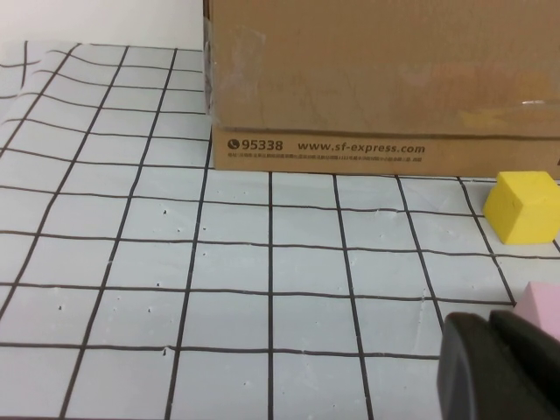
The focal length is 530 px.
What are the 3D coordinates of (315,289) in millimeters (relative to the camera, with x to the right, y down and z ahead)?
(24, 45, 325)

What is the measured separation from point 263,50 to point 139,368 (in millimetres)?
205

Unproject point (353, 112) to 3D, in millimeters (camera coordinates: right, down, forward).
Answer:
(54, -74, 374)

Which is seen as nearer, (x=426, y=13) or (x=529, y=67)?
(x=426, y=13)

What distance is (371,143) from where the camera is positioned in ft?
1.297

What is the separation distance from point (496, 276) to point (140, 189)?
253 millimetres

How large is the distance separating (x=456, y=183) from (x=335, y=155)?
101 mm

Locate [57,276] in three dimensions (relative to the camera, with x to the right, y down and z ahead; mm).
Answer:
(-132, 36, 319)

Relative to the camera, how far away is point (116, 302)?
0.308 m

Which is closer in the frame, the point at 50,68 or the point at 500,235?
the point at 500,235

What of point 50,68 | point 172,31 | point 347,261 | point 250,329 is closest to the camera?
point 250,329

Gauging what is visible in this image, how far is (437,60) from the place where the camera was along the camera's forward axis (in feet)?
1.143

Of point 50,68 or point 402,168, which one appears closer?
point 402,168

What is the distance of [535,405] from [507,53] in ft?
1.058

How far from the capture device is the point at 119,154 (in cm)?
41.9

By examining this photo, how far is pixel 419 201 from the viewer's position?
0.399m

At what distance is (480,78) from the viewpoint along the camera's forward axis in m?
0.360

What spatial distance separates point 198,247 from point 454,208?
0.631ft

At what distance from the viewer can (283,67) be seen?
0.347m

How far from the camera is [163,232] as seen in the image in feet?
1.162

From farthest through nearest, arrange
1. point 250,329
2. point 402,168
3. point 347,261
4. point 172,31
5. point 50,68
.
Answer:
point 172,31
point 50,68
point 402,168
point 347,261
point 250,329

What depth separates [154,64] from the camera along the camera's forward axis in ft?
1.778

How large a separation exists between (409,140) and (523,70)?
0.087 meters
